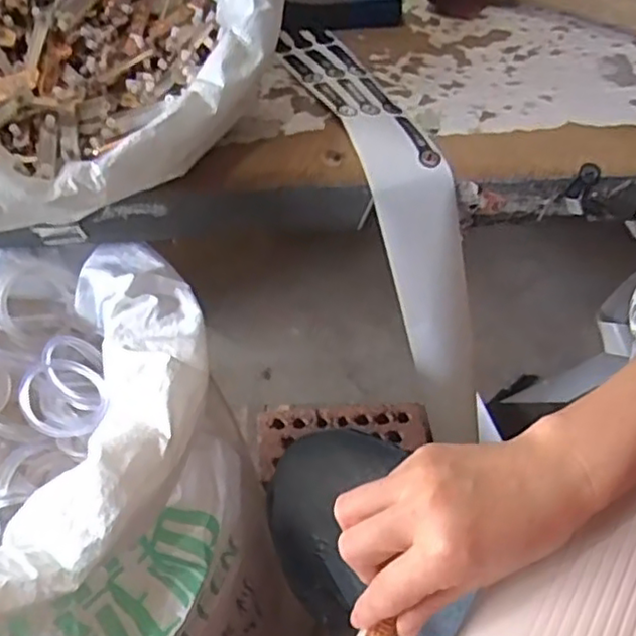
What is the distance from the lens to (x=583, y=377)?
1.222m

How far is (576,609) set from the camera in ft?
0.911

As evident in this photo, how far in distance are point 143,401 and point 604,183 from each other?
1.182 feet

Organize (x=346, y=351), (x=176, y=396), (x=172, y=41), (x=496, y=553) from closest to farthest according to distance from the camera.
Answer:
1. (x=496, y=553)
2. (x=176, y=396)
3. (x=172, y=41)
4. (x=346, y=351)

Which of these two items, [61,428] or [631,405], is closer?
[631,405]

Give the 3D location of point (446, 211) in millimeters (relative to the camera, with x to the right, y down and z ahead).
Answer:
(93, -71, 492)

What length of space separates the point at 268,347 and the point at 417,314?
0.796 m

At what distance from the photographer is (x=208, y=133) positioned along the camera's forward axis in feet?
1.503

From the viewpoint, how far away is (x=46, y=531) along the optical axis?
0.365m

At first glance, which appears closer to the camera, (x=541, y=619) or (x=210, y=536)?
(x=541, y=619)

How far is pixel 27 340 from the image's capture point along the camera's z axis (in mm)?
510

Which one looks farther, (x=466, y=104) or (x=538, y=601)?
(x=466, y=104)

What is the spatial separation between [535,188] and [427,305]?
112mm

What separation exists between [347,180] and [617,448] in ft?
0.887

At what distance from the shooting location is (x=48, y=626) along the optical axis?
0.377 metres

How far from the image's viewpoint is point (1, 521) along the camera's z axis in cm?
39.7

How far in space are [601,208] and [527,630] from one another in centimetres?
34.2

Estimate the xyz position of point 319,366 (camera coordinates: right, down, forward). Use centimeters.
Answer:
(0.4, 10.5, 129.9)

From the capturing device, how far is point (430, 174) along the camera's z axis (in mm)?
487

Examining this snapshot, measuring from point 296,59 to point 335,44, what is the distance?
1.50 inches

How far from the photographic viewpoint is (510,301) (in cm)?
133.2

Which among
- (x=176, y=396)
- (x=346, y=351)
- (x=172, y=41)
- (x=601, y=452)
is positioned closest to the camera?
(x=601, y=452)

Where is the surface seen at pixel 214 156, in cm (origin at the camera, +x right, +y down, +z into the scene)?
(-7.0, -10.4, 48.5)
